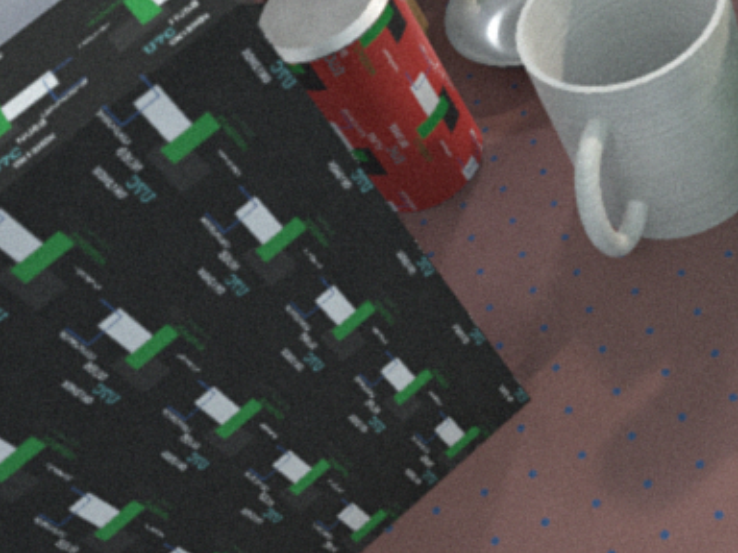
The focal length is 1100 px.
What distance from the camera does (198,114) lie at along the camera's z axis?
1.016ft

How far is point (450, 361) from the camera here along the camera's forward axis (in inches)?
16.84

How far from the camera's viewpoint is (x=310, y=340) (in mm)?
382

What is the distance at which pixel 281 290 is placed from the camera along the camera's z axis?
36.2 cm

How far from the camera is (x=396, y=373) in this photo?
0.415 metres

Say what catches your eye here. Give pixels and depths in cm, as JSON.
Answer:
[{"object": "box", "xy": [120, 319], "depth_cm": 33.7}, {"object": "can", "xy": [375, 79], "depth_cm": 48.5}, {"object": "mug", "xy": [664, 120], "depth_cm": 42.0}]

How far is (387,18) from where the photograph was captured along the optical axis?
1.554 feet

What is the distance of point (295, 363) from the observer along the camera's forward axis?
38.5 centimetres
